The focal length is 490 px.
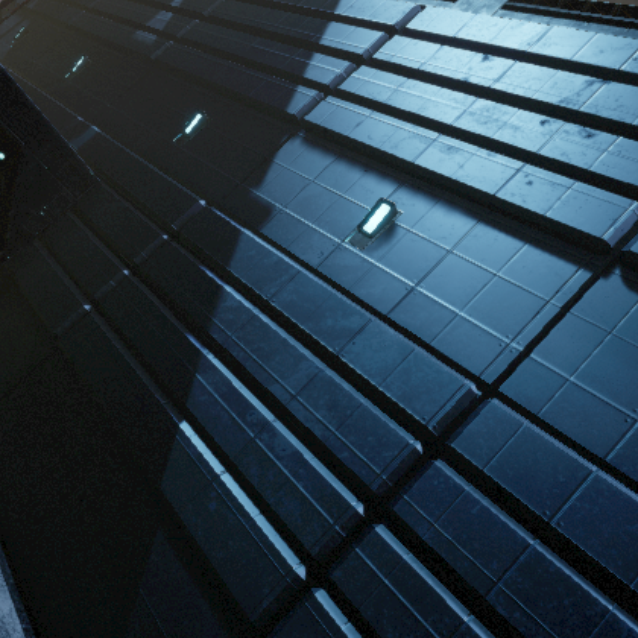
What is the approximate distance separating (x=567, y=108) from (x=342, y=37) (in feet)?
16.9

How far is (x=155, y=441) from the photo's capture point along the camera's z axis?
6456mm

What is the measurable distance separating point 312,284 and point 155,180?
477 cm

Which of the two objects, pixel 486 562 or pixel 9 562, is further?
pixel 9 562

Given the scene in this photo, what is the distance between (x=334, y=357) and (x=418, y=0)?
29.7 ft

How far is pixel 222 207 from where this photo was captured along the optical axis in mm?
9105

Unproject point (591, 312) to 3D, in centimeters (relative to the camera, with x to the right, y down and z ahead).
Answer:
(320, -6, 594)

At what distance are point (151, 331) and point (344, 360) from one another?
3280 millimetres

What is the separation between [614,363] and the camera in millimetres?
5542

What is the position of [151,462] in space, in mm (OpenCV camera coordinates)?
(-2260, 1937, 6291)

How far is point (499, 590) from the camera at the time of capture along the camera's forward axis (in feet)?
14.7

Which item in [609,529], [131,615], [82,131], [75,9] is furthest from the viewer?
[75,9]

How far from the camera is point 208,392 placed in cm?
664

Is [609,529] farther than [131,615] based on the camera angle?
No

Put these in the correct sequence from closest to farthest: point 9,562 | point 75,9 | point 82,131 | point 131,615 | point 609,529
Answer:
1. point 609,529
2. point 131,615
3. point 9,562
4. point 82,131
5. point 75,9

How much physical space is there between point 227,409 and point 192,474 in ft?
3.10

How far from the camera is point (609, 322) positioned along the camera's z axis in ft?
19.1

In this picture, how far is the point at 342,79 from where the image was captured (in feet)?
32.3

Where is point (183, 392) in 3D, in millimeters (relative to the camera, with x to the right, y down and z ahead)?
(-1948, 1065, 6767)

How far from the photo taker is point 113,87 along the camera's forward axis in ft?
43.3

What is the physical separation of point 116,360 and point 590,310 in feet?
21.7

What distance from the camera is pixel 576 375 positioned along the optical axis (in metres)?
5.58
